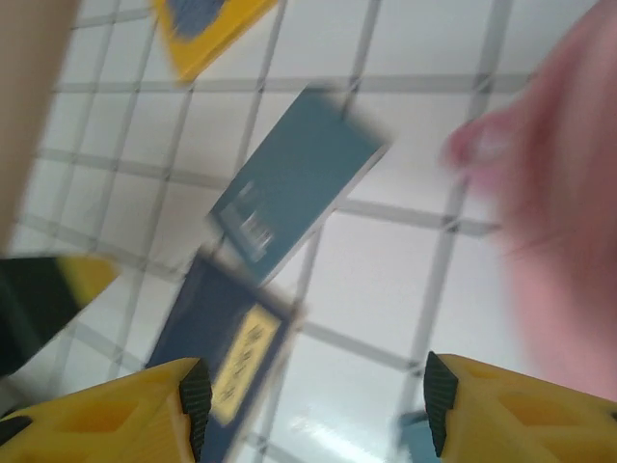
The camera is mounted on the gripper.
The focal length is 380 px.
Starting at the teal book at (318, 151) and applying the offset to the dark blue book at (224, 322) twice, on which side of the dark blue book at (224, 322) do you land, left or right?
left
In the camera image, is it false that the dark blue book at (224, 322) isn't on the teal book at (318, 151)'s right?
no
